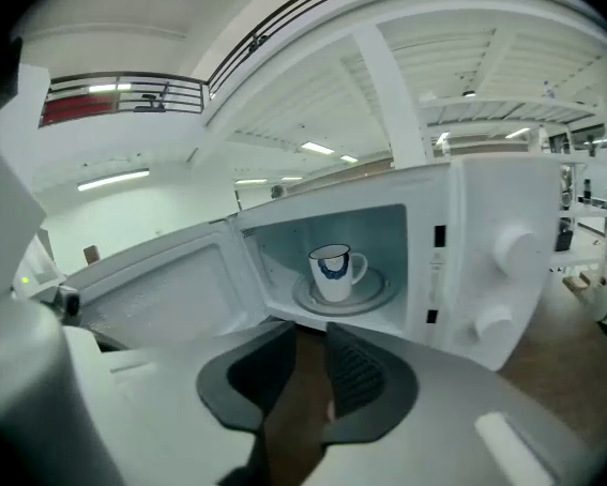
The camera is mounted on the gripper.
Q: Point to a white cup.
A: column 335, row 271
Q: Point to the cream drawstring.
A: no cream drawstring visible
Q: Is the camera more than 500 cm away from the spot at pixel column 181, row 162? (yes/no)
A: no
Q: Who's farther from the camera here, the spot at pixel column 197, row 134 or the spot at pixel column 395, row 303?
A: spot at pixel column 197, row 134
